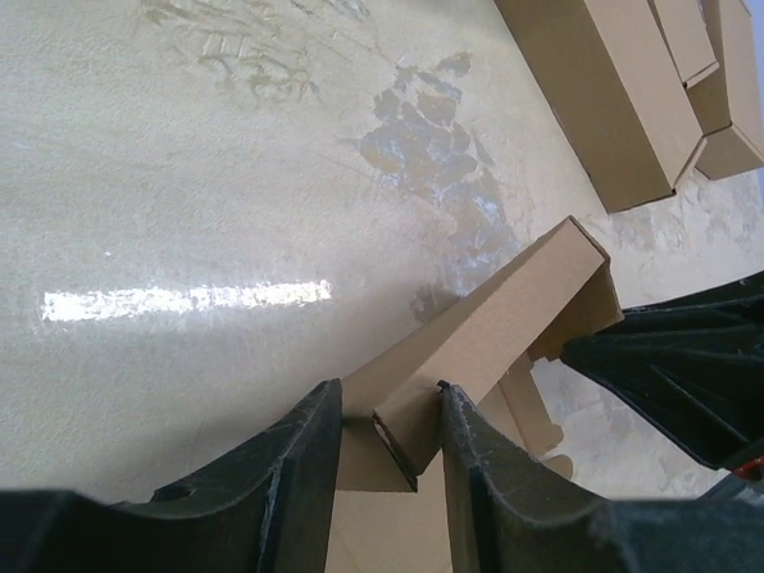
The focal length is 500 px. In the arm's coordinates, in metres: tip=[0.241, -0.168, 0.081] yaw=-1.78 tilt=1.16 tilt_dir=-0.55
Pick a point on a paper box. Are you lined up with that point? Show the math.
Paper box: pixel (696, 54)
Going straight down, the gripper lands at: (390, 394)
Error right in the picture ≈ 0.319 m
Error up in the picture ≈ 0.288 m
Picture right, in the arm's axes = (cos(yaw), sin(yaw)) = (cos(-1.78), sin(-1.78)) = (-0.208, -0.978)
Picture up, in the arm's axes = (-sin(yaw), cos(yaw)) = (0.978, -0.208)
Move = error right × picture right + error up × picture up = 0.319 × (-0.208, -0.978) + 0.288 × (0.978, -0.208) = (0.215, -0.372) m
New position = tip + move = (0.241, -0.168) + (0.215, -0.372) = (0.456, -0.540) m
Distance to move = √(0.215² + (-0.372)²) = 0.430 m
Lined up (within 0.02 m)? 0.430 ≥ 0.02, so no
